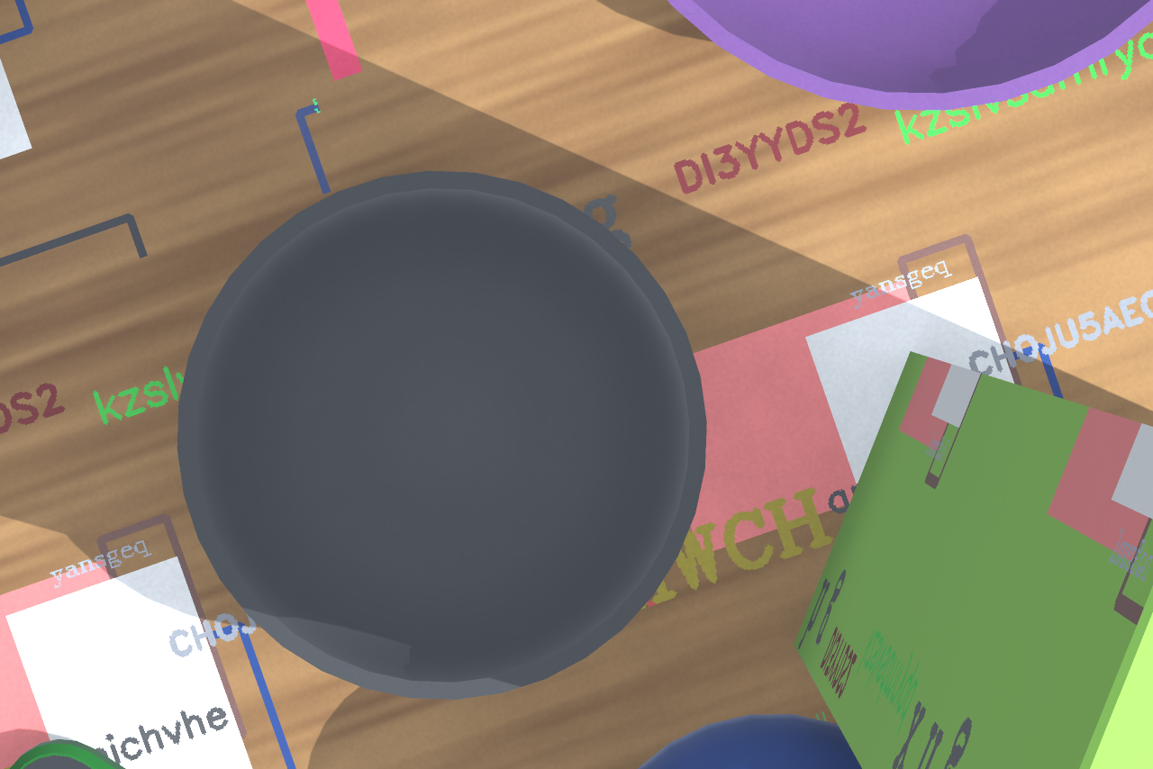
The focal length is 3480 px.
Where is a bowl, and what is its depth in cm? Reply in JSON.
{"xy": [441, 435], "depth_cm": 62.3}
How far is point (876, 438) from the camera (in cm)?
62.4
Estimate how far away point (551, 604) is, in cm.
61.4
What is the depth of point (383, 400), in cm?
62.3
